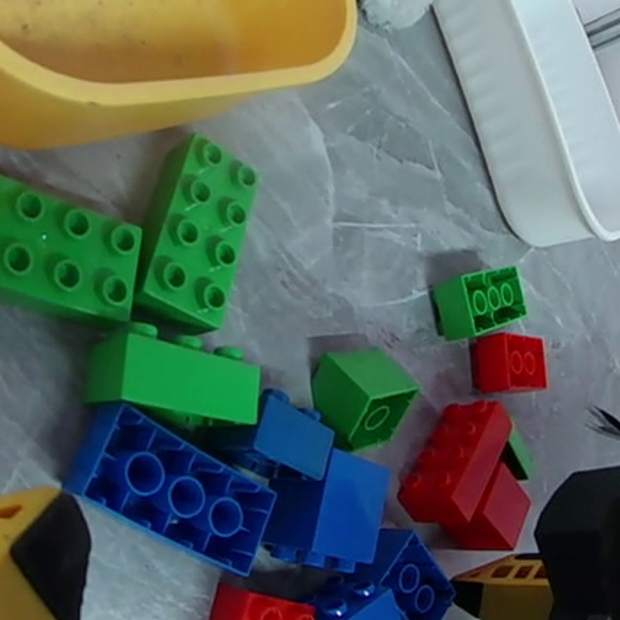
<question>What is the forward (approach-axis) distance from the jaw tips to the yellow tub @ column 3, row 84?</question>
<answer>About 68 mm</answer>
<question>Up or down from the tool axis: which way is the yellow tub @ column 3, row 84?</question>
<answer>Up</answer>
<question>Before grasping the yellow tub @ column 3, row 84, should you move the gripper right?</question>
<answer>No</answer>
